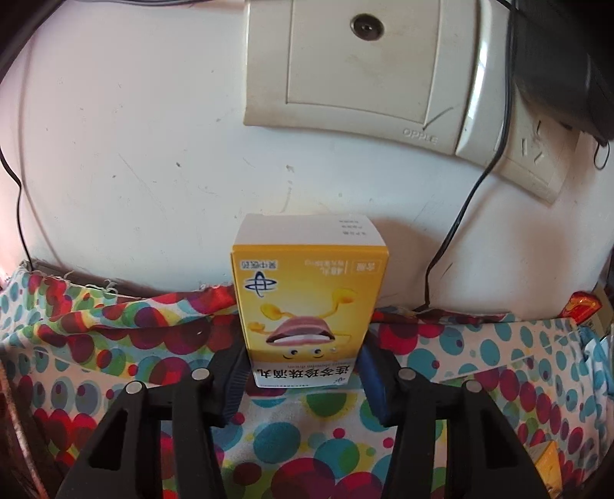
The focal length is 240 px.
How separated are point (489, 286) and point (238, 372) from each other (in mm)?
172

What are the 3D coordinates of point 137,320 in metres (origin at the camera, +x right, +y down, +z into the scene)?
(-0.092, 0.031, 0.106)

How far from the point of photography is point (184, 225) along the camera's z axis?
0.369 ft

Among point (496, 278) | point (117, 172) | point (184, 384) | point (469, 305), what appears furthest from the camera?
point (469, 305)

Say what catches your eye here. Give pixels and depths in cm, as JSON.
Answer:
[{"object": "cloth", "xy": [114, 345], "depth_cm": 11.8}, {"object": "white wall", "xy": [134, 153], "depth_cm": 8.3}]

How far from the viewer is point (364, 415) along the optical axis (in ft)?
0.36

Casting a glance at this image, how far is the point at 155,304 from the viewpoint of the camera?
11.1 centimetres

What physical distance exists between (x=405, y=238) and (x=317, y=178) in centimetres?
5.4

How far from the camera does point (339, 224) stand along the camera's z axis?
0.271ft

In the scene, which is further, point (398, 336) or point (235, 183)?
point (398, 336)

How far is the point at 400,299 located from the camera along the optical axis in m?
0.14

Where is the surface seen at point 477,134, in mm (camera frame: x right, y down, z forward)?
(68, -51, 62)

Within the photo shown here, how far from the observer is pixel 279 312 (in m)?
0.08

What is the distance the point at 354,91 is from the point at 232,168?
58mm

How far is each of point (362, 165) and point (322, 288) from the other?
0.05 m

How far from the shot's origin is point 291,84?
6.1 centimetres

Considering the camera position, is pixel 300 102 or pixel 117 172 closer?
pixel 300 102

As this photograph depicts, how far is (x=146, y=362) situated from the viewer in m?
0.12
